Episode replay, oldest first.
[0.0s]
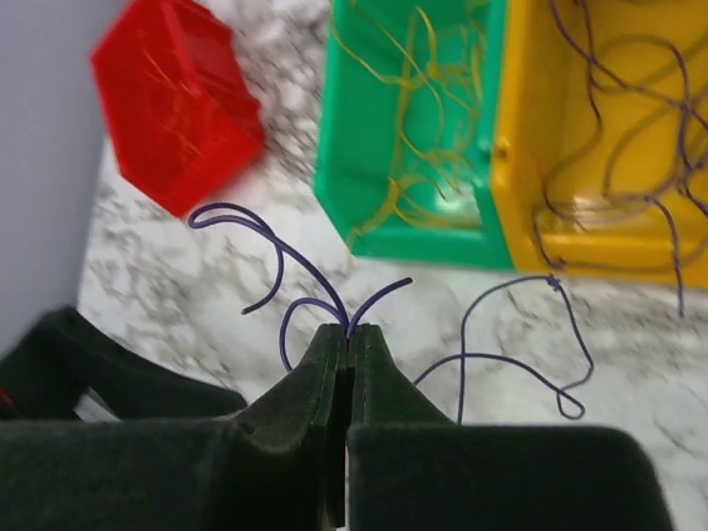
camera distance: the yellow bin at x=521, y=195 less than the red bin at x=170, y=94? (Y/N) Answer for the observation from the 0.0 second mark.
Y.
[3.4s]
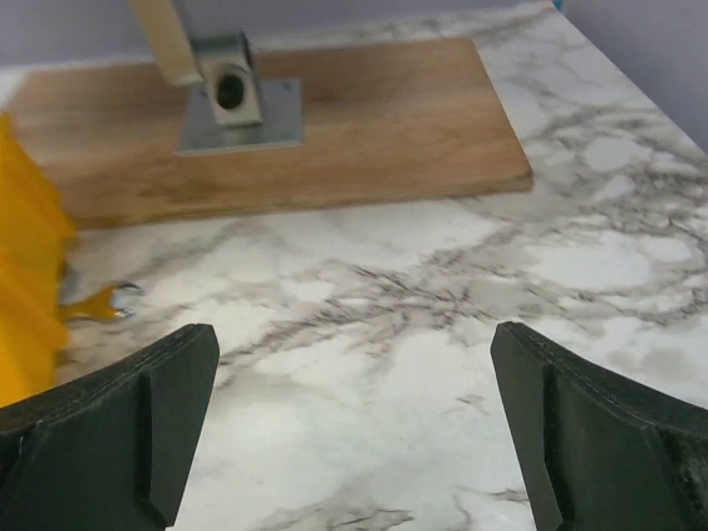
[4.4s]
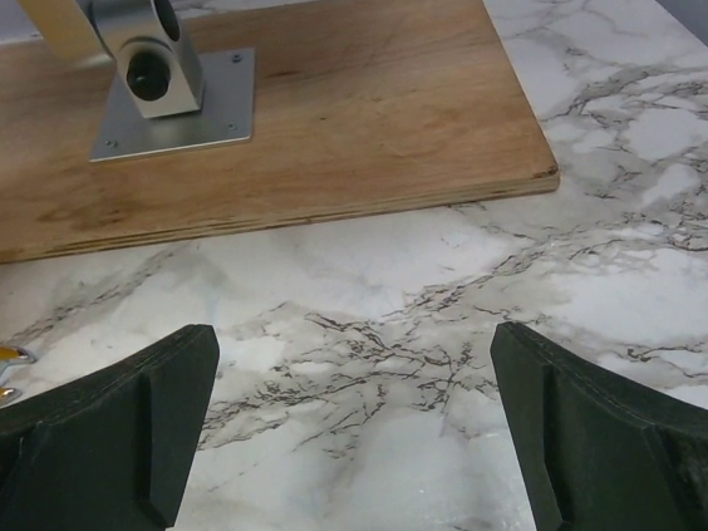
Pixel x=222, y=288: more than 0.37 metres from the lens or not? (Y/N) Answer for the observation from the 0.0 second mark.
Y.
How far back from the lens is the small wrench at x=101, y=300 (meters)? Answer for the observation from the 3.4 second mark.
The small wrench at x=101, y=300 sits about 0.318 metres away.
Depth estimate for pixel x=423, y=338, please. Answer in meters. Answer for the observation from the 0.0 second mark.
I'd say 0.354 metres.
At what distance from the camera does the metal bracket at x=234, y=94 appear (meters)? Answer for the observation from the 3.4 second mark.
0.371 metres.
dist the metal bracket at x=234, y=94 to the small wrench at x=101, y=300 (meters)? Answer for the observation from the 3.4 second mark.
Roughly 0.174 metres.
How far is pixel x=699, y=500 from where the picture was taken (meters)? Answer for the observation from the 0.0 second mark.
About 0.255 metres.
